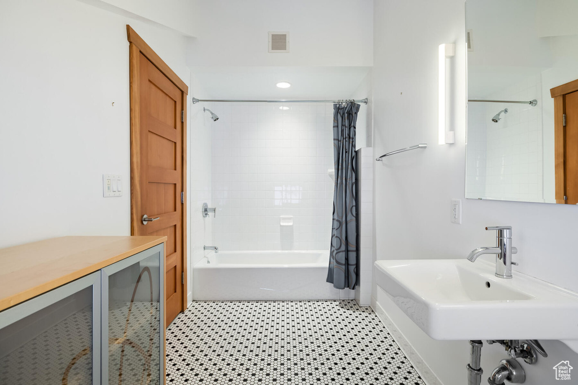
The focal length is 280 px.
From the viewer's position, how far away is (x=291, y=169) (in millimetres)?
3518

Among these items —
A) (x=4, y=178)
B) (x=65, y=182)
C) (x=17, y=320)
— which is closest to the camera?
(x=17, y=320)

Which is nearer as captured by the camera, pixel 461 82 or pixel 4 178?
pixel 4 178

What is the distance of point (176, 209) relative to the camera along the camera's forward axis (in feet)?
7.74

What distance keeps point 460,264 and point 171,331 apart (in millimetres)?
2043

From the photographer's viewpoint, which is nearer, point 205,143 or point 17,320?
point 17,320

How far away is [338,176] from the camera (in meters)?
2.72

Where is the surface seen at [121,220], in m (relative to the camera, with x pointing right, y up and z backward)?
(-0.95, -0.16, -1.57)

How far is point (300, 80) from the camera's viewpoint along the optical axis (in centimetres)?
283

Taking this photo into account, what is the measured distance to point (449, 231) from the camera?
4.62ft

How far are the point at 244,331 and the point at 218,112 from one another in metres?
2.53

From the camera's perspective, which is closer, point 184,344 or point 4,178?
point 4,178

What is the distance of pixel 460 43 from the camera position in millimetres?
1307

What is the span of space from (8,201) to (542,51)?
1.85m

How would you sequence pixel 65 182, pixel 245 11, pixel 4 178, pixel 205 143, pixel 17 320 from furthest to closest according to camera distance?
pixel 205 143 > pixel 245 11 > pixel 65 182 > pixel 4 178 > pixel 17 320

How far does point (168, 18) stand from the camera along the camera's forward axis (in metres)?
1.98

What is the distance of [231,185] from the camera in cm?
349

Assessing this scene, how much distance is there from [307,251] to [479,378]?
2.40 meters

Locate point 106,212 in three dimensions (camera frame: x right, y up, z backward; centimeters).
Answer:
(-95, -11, -144)

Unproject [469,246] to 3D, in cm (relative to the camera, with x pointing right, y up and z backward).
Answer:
(82, -25, -126)

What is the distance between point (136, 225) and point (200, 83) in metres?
1.79

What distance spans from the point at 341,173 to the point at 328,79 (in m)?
0.98

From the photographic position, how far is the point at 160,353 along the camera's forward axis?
1.19m
